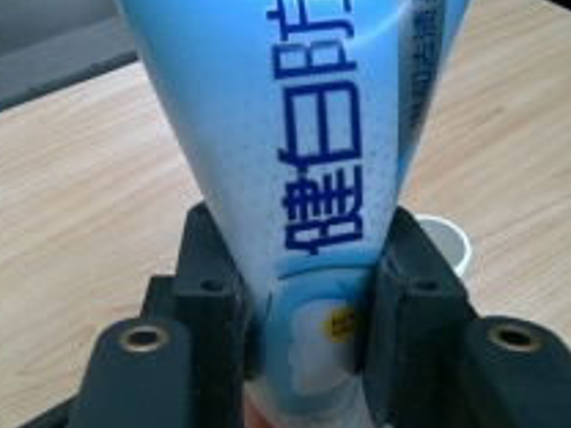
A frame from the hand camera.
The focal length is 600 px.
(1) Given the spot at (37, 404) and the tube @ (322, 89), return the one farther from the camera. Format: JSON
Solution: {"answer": "spot at (37, 404)"}
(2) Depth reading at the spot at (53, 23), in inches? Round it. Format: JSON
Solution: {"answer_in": 65}
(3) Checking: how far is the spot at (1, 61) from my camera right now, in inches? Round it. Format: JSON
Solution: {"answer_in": 60}
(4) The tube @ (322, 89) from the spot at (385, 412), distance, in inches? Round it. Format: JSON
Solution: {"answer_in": 2}
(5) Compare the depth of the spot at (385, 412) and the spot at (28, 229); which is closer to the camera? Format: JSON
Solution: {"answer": "spot at (385, 412)"}
